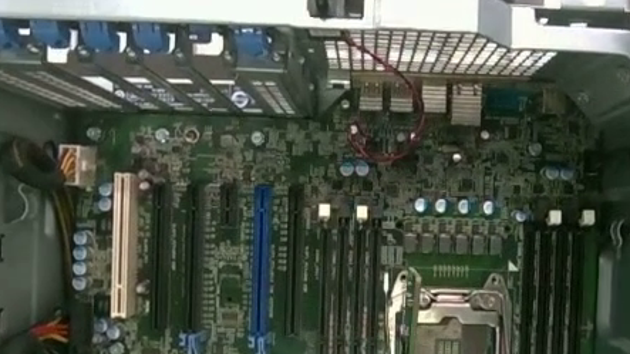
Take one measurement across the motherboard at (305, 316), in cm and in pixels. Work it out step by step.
Physical size ~ 30.7 cm
Edges: (92, 330), (593, 298)
Size in pixels = sqrt((593 - 92)**2 + (330 - 298)**2) = 502 px
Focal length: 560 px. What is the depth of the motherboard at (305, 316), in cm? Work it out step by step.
Depth = focal length * physical size / size in pixels = 560 * 30.7 / 502 = 34.2 cm
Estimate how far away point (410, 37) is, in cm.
24.3
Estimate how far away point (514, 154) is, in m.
0.347
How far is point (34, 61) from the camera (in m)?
0.234
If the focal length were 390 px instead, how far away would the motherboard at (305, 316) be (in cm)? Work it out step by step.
Depth = focal length * physical size / size in pixels = 390 * 30.7 / 502 = 23.9 cm
